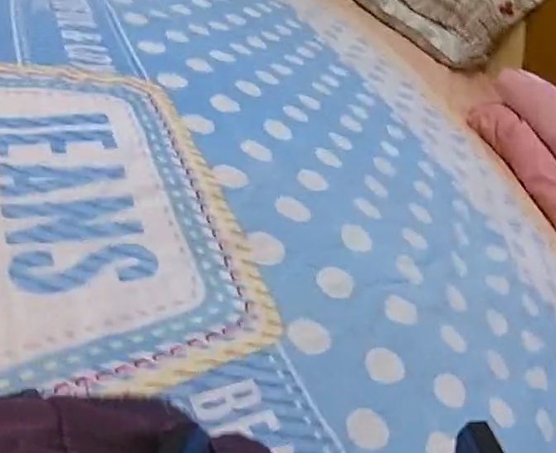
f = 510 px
i need the depth for point [344, 302]
(A) 63.4 centimeters
(B) 36.5 centimeters
Answer: B
what depth is point [159, 243] at
(A) 32.5 centimeters
(B) 6.6 centimeters
(C) 19.1 centimeters
(D) 11.2 centimeters
Answer: A
What's the distance from my viewpoint to point [70, 372]?
(A) 43.5 centimeters
(B) 22.5 centimeters
(C) 11.7 centimeters
Answer: B
